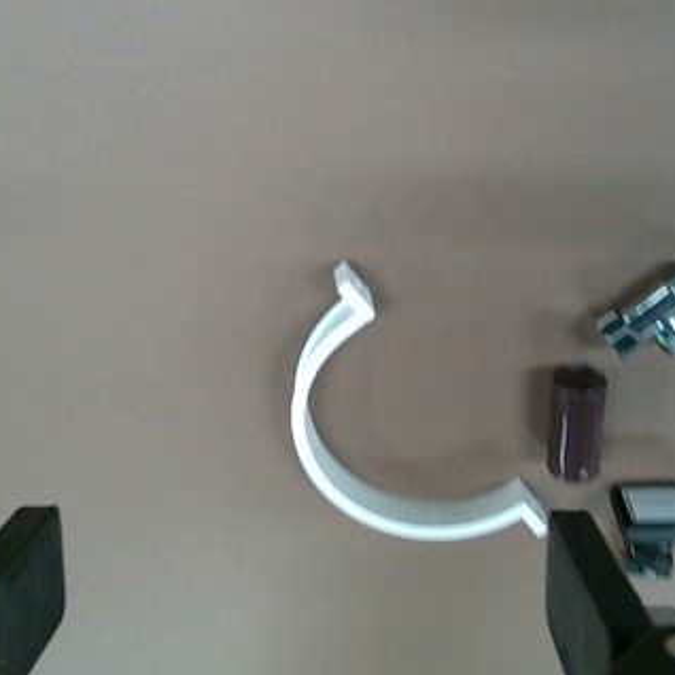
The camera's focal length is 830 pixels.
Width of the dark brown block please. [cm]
2.9 cm.
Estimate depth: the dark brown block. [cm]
44.8 cm.
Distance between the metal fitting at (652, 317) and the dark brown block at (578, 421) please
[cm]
6.9 cm.
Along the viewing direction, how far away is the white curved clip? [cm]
48.4 cm.
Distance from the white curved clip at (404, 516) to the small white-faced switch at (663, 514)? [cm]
14.9 cm.
